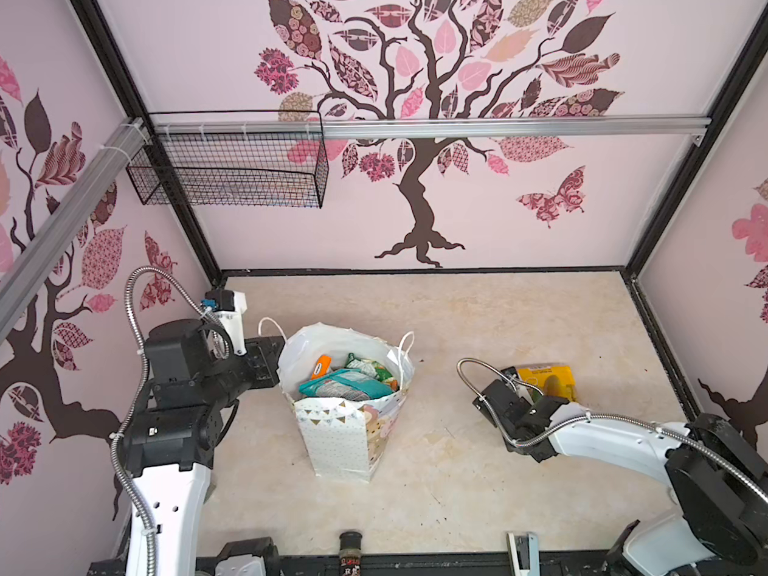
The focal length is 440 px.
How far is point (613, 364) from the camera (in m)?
1.042
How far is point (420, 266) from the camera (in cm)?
125.9
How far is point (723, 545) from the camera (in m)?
0.458
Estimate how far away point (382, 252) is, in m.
1.233
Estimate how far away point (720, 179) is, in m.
0.965
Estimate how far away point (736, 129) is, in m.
0.919
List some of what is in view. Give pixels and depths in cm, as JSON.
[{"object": "black wire basket", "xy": [194, 169], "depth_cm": 122.8}, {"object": "spice bottle black cap", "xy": [350, 561], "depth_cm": 74.9}]
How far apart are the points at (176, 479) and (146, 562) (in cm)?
7.2
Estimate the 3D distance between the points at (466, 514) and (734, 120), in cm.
96.8
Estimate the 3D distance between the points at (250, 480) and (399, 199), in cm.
72.3
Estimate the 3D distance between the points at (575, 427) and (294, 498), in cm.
55.8
